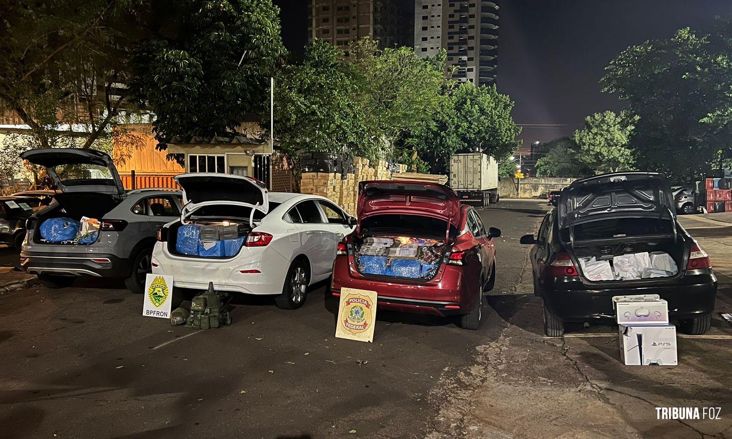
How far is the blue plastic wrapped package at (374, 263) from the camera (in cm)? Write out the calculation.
Endpoints: (358, 265), (386, 265)
Physical span ≈ 34.4 cm
Span in the image = 386 − 358 = 28 px
Focal length ≈ 530 px
Depth = focal length × physical span ÷ span in the image = 530 × 34.4 ÷ 28 = 651.1 cm
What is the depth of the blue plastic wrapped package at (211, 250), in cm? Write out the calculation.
Endpoints: (199, 254), (223, 254)
Physical span ≈ 32.6 cm
Span in the image = 223 − 199 = 24 px
Depth = focal length × physical span ÷ span in the image = 530 × 32.6 ÷ 24 = 719.9 cm
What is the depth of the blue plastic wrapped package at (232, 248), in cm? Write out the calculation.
Endpoints: (223, 241), (244, 241)
Physical span ≈ 28.5 cm
Span in the image = 244 − 223 = 21 px
Depth = focal length × physical span ÷ span in the image = 530 × 28.5 ÷ 21 = 719.3 cm
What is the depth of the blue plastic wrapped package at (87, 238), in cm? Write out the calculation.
Endpoints: (75, 239), (98, 234)
Physical span ≈ 36.5 cm
Span in the image = √((98 − 75)² + (239 − 234)²) = 24 px
Depth = focal length × physical span ÷ span in the image = 530 × 36.5 ÷ 24 = 806.0 cm
